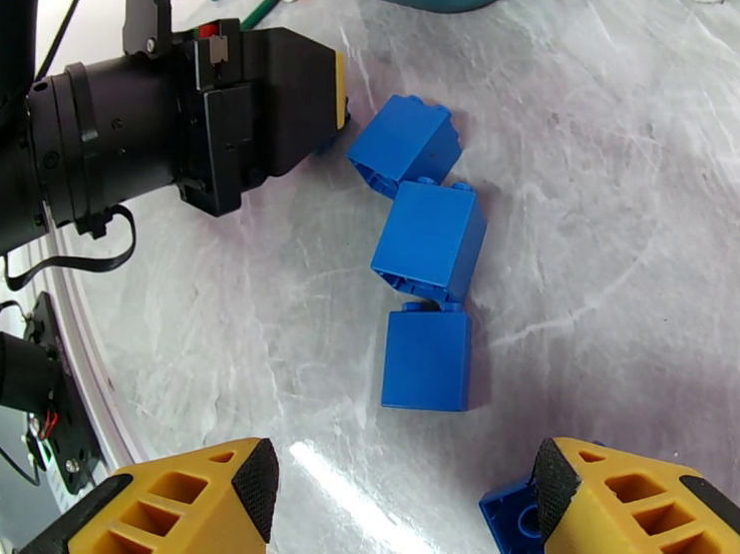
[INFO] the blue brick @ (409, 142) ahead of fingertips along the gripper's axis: 11.9 cm
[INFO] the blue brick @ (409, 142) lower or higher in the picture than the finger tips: higher
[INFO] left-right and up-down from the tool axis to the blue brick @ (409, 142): right by 0.2 cm, then up by 4.5 cm
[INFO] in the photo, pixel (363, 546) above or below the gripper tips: below
